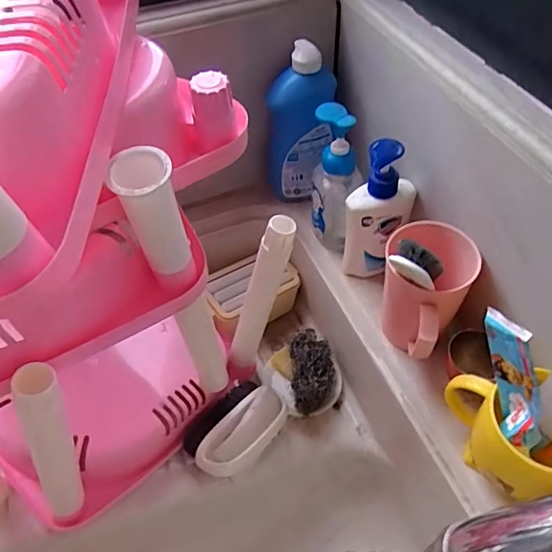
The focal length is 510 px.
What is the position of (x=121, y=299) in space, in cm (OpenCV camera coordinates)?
(-11.0, 1.6, 36.5)

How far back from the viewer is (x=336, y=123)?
531mm

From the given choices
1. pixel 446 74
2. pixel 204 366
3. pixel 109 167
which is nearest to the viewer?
pixel 109 167

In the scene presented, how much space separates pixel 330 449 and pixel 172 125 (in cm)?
42.8

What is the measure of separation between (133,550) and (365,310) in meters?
0.371

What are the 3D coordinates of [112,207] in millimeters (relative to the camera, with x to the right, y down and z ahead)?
(-101, -43, 318)

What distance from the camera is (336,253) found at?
2.132 feet

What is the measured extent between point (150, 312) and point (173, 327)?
0.279 meters

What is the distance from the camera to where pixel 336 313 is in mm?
723

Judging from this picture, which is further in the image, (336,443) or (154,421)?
(336,443)

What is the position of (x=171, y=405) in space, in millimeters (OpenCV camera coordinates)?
(-111, 137, 543)

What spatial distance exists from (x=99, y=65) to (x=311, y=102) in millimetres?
371

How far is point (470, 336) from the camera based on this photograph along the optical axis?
1.627 feet

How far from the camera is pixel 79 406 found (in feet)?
1.674

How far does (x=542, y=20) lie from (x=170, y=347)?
80.3 centimetres

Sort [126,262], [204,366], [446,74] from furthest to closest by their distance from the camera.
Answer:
[204,366] → [446,74] → [126,262]

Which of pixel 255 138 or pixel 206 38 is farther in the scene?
pixel 255 138

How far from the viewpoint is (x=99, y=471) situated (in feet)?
1.658

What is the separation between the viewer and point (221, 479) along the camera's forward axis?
0.556 meters

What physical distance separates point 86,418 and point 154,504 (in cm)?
12.0

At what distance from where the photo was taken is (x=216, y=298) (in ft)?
2.227

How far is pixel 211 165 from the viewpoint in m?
0.345

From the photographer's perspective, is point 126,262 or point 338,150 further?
point 338,150
